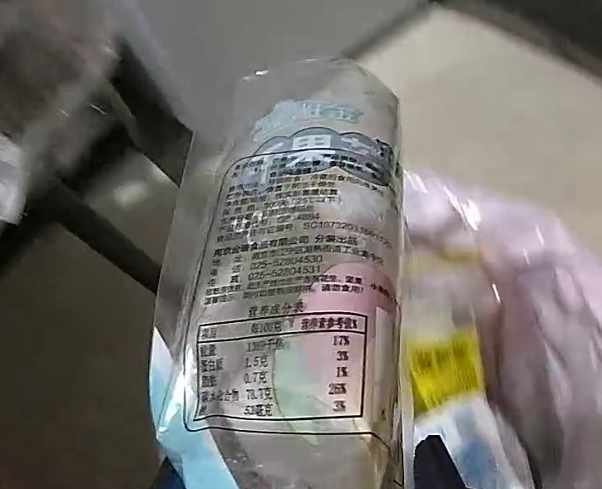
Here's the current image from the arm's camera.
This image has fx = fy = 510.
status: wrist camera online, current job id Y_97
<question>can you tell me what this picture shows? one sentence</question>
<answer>a clear plastic food package printed with chinese text and a nutrition table is seen up close, with a pinkish plastic bag and something with a yellow label behind it.</answer>
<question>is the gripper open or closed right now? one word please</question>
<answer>unclear</answer>
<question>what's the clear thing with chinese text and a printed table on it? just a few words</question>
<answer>a clear plastic food package</answer>
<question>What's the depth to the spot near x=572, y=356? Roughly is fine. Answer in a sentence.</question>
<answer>I'd estimate 26 cm.</answer>
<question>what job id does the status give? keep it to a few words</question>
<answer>job id Y_97</answer>
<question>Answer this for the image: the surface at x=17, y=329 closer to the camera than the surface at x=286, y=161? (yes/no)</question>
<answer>no</answer>
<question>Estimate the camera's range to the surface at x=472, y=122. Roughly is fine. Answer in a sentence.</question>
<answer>Its depth is about 70 cm.</answer>
